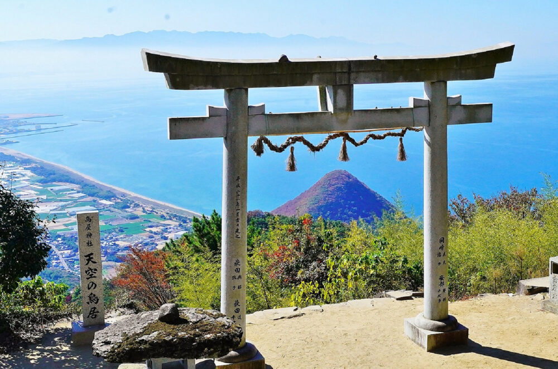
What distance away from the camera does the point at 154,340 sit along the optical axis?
4.27 metres

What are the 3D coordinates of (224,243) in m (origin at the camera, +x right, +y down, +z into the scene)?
(-0.59, 0.63, 6.38)

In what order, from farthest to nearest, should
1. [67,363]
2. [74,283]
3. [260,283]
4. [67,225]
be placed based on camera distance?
[67,225] → [74,283] → [260,283] → [67,363]

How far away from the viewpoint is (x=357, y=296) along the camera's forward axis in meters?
10.6

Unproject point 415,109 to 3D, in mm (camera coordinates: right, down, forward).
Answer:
(1594, -873, 6934)

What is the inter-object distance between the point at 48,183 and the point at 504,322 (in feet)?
160

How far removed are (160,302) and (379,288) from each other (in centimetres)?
518

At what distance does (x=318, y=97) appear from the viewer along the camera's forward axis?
270 inches

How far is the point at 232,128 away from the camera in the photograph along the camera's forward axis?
6.16 meters

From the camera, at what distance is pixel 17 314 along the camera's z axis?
343 inches

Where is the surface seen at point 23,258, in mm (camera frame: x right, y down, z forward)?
(-3568, 1037, 8297)

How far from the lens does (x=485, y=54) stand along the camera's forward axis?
697 cm

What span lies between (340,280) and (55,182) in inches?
1840

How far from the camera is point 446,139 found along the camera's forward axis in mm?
7066

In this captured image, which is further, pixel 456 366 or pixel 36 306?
pixel 36 306

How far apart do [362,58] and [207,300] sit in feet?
22.6

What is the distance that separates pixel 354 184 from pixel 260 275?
1853 centimetres

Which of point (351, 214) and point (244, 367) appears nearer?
point (244, 367)

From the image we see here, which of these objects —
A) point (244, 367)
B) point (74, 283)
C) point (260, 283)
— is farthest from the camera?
point (74, 283)

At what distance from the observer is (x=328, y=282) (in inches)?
429

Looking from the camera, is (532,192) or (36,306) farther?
(532,192)

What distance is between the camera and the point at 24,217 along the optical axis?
8.38 metres

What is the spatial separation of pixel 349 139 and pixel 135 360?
3814 millimetres
